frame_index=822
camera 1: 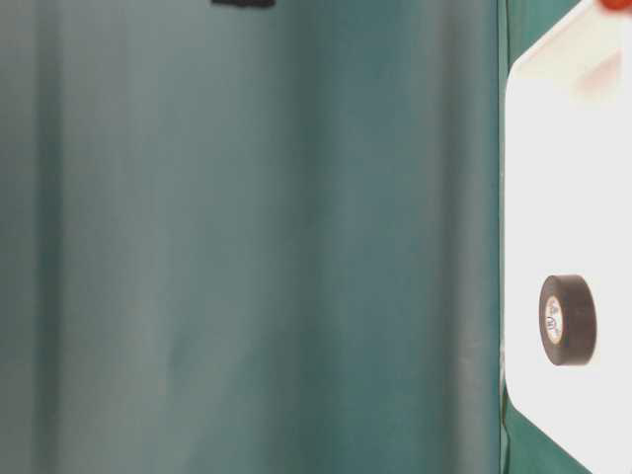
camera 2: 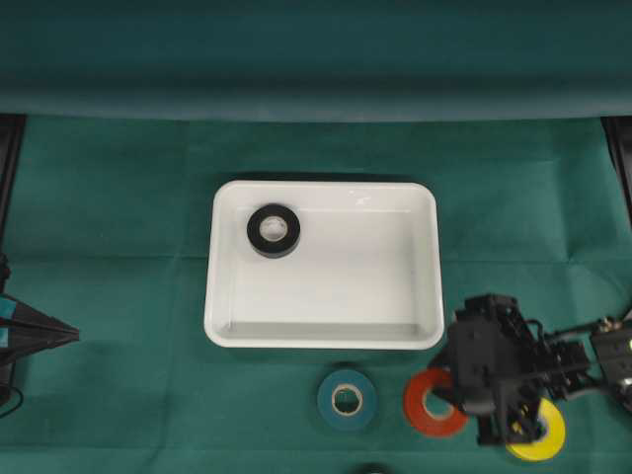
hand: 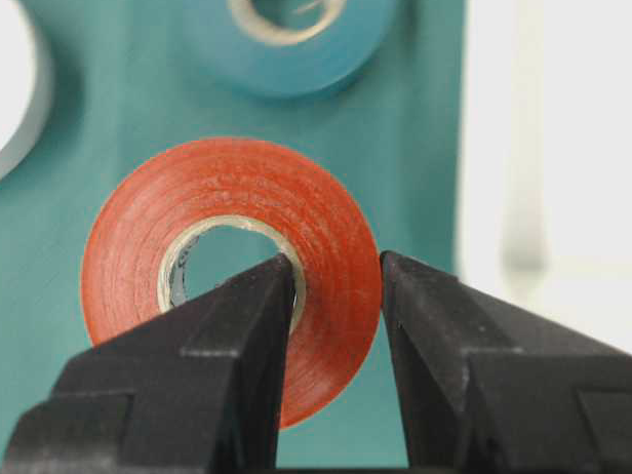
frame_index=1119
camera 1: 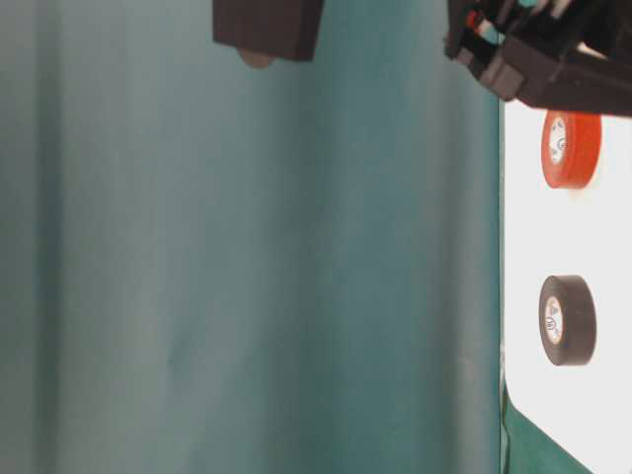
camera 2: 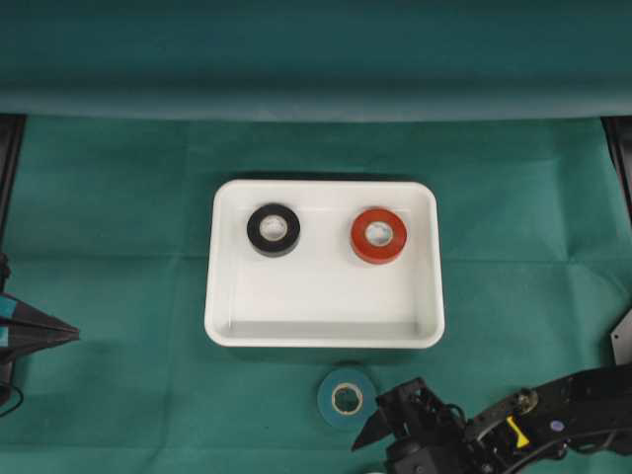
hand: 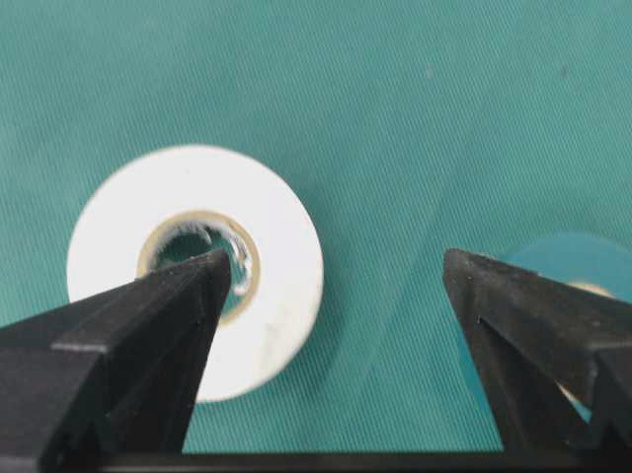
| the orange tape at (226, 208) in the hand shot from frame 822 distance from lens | 0.163 m |
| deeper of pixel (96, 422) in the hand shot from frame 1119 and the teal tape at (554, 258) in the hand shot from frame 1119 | The teal tape at (554, 258) in the hand shot from frame 1119 |
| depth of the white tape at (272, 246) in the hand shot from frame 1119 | 0.199 m |
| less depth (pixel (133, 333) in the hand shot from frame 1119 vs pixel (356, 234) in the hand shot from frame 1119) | Pixel (133, 333) in the hand shot from frame 1119 |
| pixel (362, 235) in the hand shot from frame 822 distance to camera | 0.162 m |
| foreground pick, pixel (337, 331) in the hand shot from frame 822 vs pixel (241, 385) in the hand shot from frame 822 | Pixel (241, 385) in the hand shot from frame 822 |
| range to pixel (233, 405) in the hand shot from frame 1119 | 0.208 m |
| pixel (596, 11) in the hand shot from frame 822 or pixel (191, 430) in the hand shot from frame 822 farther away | Pixel (596, 11) in the hand shot from frame 822 |
